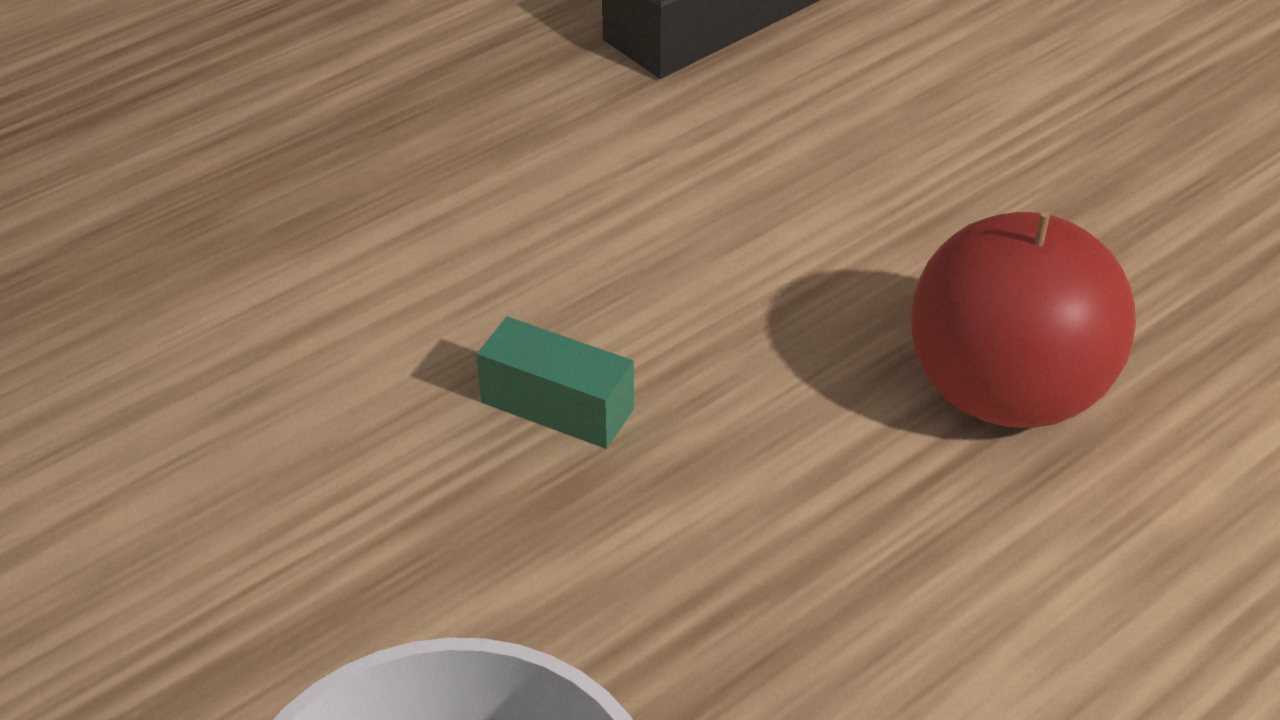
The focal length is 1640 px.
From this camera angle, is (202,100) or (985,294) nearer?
(985,294)

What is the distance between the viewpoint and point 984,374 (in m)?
0.440

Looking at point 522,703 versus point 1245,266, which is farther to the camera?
point 1245,266

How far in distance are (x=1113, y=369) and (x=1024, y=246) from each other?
42 mm

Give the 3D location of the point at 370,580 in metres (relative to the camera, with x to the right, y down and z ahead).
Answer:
(-0.071, 0.058, 0.432)

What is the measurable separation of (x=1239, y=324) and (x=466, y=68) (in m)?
0.281

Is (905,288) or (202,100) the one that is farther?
(202,100)

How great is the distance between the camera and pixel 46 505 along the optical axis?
0.451m

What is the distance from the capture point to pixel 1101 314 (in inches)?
17.14

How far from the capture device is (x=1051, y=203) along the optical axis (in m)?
0.543

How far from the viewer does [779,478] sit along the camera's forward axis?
45.7cm

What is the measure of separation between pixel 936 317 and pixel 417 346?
0.511ft

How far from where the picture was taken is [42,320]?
0.503 metres

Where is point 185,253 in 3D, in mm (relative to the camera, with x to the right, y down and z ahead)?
(-146, -34, 525)

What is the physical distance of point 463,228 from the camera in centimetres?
53.4

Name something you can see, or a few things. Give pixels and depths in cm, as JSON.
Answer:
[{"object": "block", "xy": [556, 381], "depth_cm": 45.6}]

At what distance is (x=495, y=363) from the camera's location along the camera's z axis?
46.3 centimetres

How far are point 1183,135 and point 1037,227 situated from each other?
16.1 centimetres
